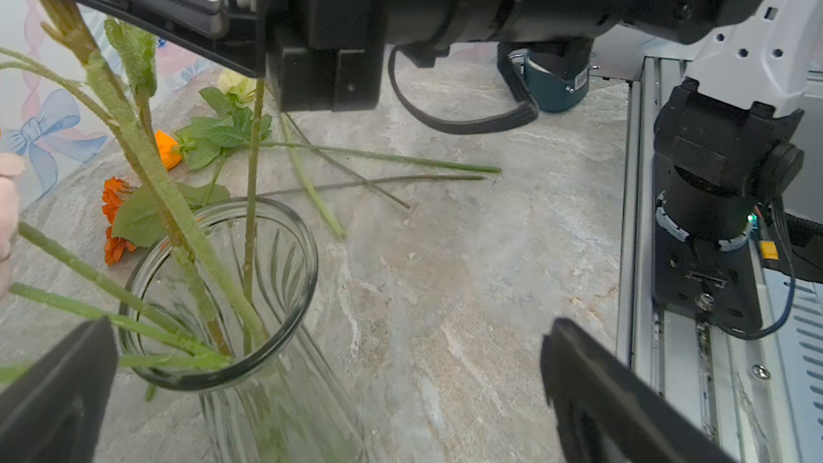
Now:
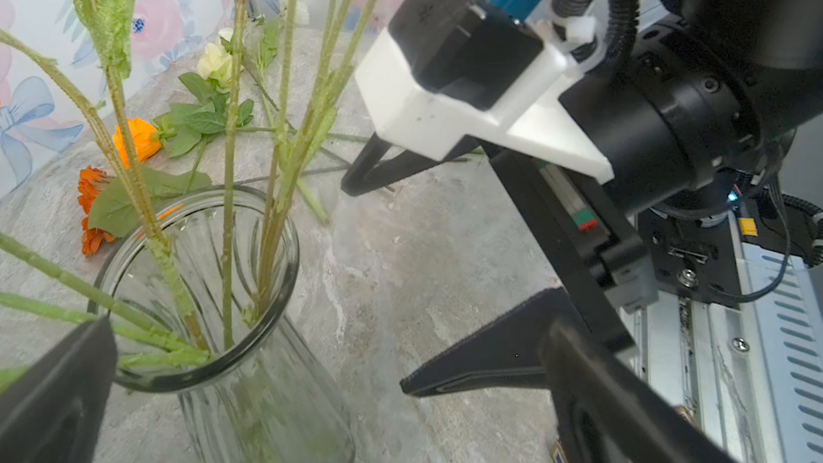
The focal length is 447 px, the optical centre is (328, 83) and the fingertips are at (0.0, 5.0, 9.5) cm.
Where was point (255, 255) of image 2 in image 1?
[275, 266]
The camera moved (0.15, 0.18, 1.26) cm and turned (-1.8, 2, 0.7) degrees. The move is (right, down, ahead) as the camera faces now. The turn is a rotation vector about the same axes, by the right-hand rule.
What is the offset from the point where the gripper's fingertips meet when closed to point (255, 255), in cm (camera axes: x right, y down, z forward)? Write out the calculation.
Same point in image 1: (275, 266)
Lens distortion: small
Corrected for the turn = (275, 266) rotated by (1.8, -2, -0.7) degrees = (262, 251)
Disparity in x = 262 - 255 = 7 px, too small to triangulate
Estimated depth: about 22.7 cm
Right of the camera: about -3.7 cm
Down from the camera: about 8.2 cm
From the fingertips = (right, down, depth) - fingertips = (-3.7, 8.2, 22.7) - (0.0, 5.0, 9.5) = (-3.7, 3.2, 13.2) cm
Is that point where the fingertips would close? no
